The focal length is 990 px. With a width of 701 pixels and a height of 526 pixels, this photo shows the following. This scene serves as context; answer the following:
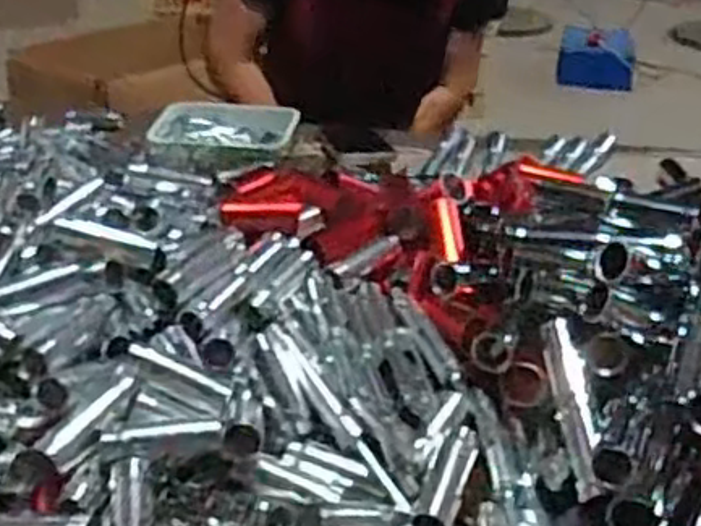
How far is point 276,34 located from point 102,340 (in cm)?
93.5

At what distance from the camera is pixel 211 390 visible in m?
0.647

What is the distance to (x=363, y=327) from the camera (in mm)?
696

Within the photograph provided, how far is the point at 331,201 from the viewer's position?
0.818m

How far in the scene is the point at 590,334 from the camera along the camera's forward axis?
0.653m

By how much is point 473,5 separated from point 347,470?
1.051 m

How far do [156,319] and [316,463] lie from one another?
0.157 m

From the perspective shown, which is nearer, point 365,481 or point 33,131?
point 365,481

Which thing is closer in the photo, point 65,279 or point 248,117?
point 65,279

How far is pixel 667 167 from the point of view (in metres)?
1.209

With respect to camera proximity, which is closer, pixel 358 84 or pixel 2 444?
pixel 2 444

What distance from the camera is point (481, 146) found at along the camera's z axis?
1259mm

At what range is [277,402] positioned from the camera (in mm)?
638

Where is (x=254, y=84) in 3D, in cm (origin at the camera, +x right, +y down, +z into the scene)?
(-14.9, -28.1, 155.1)

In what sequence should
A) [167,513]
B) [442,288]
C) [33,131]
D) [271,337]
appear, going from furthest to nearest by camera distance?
[33,131], [442,288], [271,337], [167,513]

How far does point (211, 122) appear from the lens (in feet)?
4.363

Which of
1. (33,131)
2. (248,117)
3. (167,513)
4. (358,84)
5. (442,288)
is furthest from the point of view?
(358,84)

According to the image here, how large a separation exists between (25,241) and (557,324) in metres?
0.369

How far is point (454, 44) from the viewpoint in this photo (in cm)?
151.3

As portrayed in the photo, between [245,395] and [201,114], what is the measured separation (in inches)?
29.93

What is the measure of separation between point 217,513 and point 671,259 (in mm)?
357

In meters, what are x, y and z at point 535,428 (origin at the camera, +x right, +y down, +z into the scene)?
(0.123, 0.109, 0.652)

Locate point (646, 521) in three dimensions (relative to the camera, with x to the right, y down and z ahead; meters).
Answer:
(0.168, 0.147, 0.557)
